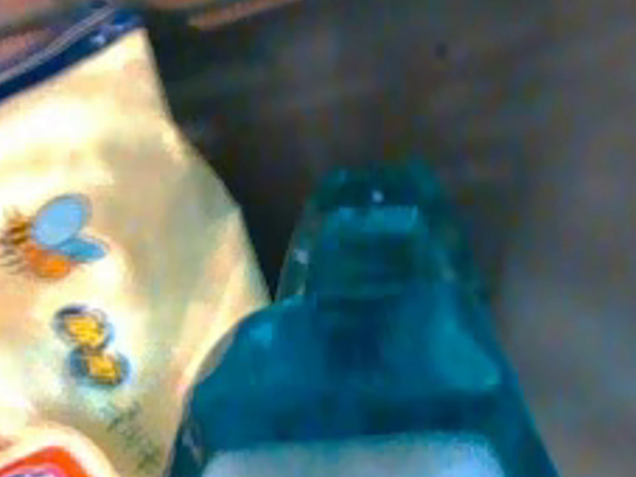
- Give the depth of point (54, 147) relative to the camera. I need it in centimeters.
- 15.6cm
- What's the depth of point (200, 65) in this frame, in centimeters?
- 19.7cm
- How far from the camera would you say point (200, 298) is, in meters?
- 0.169m
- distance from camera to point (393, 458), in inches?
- 2.8in
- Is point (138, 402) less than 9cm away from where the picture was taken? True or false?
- False
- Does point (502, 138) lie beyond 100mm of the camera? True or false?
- True
